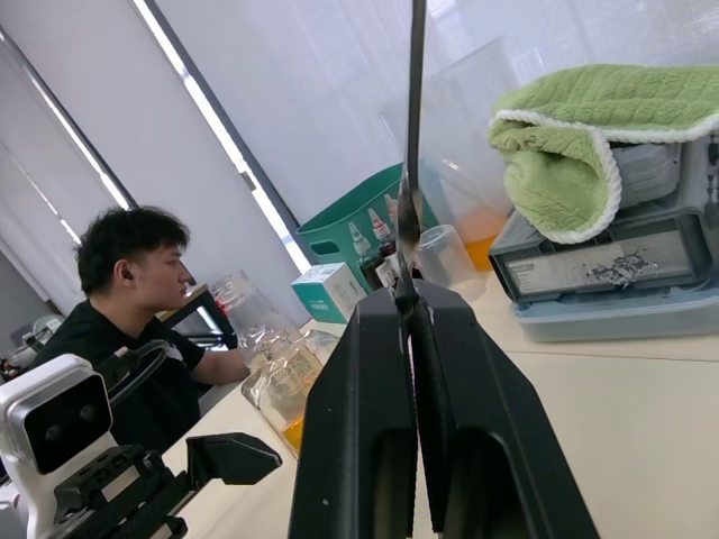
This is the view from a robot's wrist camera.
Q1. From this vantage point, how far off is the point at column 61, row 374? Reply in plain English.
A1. Around 247 mm.

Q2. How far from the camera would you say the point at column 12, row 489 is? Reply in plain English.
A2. 249 mm or so.

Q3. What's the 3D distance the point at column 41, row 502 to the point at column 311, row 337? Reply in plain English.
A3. Roughly 210 mm.

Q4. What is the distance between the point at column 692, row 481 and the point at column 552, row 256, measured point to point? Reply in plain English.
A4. 190 mm

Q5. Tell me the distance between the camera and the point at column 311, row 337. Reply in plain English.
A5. About 386 mm from the camera.

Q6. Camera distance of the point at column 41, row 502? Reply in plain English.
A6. The point at column 41, row 502 sits about 234 mm away.

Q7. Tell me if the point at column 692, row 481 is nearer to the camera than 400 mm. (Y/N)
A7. Y.

